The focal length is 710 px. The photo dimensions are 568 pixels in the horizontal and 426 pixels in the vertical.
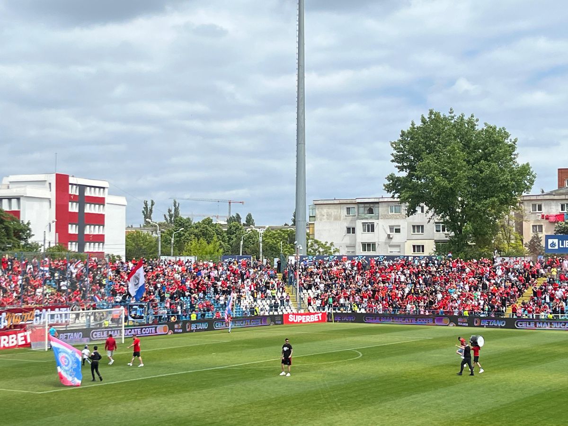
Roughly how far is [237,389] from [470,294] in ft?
125

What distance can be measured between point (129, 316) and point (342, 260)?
2927 cm

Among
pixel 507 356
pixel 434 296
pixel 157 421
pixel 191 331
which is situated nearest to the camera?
pixel 157 421

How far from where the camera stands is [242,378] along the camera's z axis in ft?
96.6

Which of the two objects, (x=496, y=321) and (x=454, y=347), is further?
(x=496, y=321)

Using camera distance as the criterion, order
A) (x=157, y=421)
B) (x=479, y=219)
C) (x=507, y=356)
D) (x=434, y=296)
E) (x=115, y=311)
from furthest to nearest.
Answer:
(x=479, y=219) → (x=434, y=296) → (x=115, y=311) → (x=507, y=356) → (x=157, y=421)

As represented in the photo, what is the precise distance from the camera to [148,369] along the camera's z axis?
32.4 m

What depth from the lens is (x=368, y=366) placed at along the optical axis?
3325cm

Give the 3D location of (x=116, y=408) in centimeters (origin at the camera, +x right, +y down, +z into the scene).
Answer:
(-549, 641, 2309)

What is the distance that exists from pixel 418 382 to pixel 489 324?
2953cm

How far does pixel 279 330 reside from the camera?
54.4 meters

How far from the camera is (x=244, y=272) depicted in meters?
67.4

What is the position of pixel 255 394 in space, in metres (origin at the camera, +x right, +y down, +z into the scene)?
(-1.03, 6.62, 25.78)

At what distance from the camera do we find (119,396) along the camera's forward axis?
25312mm

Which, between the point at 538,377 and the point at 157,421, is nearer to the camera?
the point at 157,421

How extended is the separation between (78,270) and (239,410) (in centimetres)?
2826

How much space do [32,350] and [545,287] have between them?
4101 cm

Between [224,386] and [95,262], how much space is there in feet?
86.1

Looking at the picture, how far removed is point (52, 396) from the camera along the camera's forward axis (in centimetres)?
2552

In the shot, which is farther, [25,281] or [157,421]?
[25,281]

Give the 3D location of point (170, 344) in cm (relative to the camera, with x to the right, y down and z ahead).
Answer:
(-714, 824, 4428)

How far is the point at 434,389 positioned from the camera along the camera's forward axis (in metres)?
26.5

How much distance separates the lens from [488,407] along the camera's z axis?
2298cm
